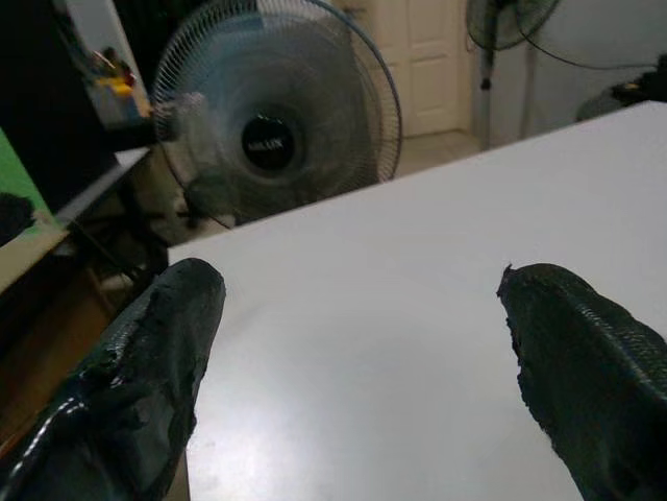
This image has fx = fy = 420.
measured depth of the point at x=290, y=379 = 270 millimeters
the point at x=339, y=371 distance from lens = 269 millimeters
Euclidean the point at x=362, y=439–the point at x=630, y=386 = 186 millimeters
